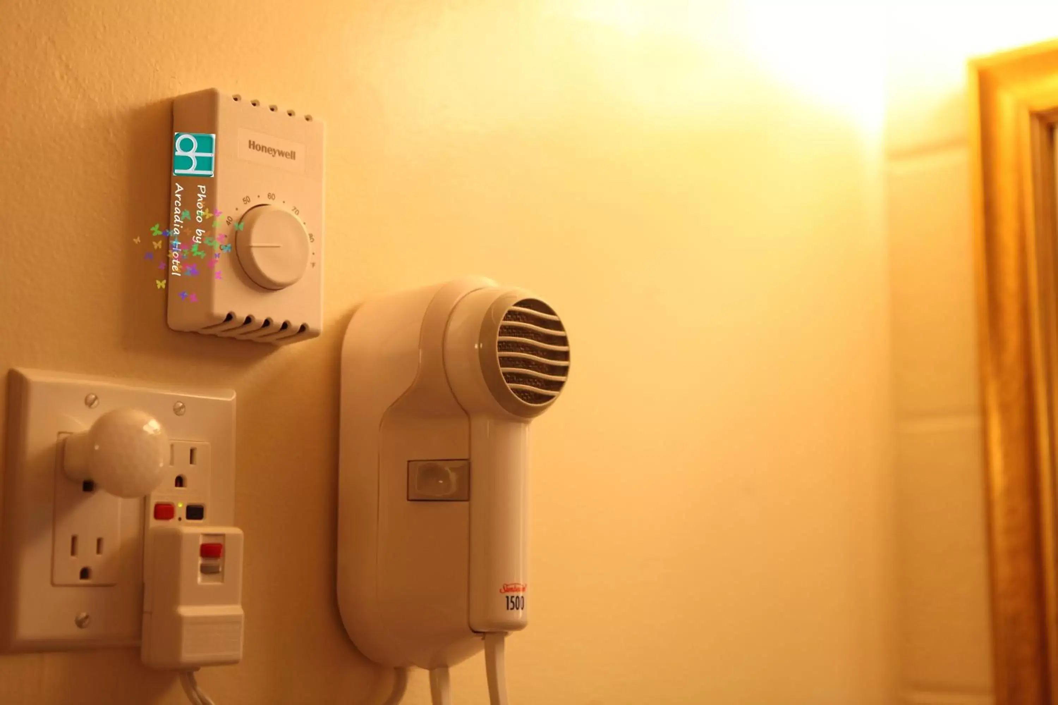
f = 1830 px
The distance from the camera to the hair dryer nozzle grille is 0.863 m.
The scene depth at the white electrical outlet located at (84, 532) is 0.785 m.
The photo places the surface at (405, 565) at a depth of 0.858 m.
